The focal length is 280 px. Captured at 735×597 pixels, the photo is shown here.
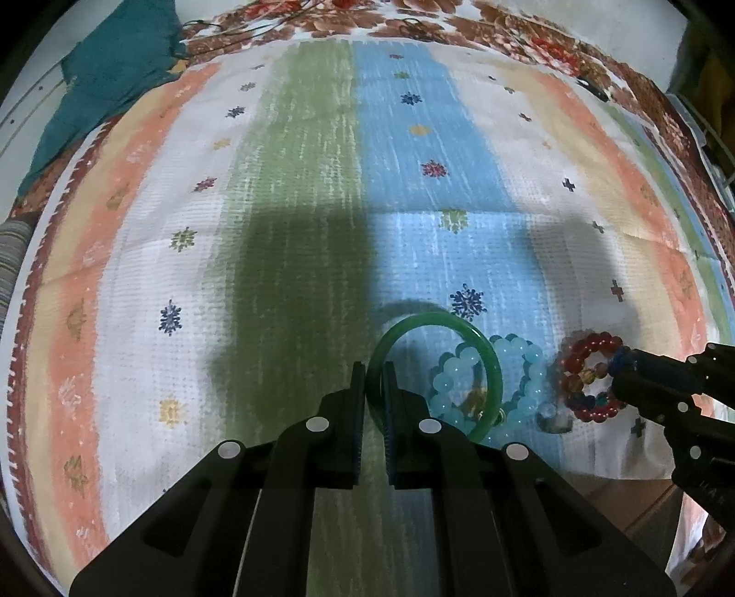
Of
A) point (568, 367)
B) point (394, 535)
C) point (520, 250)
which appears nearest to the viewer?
point (394, 535)

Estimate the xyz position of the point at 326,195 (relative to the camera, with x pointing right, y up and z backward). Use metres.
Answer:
(-0.032, 0.075, -0.186)

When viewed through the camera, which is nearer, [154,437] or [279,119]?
[154,437]

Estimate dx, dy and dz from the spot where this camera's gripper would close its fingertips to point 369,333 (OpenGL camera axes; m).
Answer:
(-0.001, 0.018, -0.024)

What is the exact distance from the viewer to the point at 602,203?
203mm

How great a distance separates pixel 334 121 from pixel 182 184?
14.8 centimetres

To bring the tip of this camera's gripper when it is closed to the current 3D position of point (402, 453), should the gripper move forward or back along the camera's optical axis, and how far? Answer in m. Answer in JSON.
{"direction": "back", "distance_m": 0.059}

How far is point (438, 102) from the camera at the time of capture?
0.24 m

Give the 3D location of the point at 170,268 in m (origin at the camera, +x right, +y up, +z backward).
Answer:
(-0.140, 0.024, -0.159)

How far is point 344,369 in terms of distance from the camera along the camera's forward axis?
146mm

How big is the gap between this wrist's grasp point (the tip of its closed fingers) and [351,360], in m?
0.02

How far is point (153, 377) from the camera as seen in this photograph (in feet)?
0.44

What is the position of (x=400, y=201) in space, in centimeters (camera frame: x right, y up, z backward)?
(2.0, 7.1, -18.7)

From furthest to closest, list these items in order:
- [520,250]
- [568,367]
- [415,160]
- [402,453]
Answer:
[415,160] → [520,250] → [568,367] → [402,453]

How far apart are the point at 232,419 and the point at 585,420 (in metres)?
0.22

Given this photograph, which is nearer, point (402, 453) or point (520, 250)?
point (402, 453)

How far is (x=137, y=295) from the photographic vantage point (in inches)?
5.93

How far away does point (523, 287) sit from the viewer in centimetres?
16.7

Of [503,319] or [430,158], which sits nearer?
[503,319]

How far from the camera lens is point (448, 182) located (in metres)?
0.20

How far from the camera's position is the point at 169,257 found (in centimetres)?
16.2

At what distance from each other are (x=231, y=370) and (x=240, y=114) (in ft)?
0.84

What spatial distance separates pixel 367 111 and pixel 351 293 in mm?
191

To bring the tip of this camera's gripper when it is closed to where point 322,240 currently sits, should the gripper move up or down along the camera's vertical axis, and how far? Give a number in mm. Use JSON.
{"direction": "up", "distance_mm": 74}

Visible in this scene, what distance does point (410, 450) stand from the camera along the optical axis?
2.85 inches

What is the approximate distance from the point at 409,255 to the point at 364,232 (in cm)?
3.3

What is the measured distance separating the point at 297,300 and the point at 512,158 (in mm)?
223
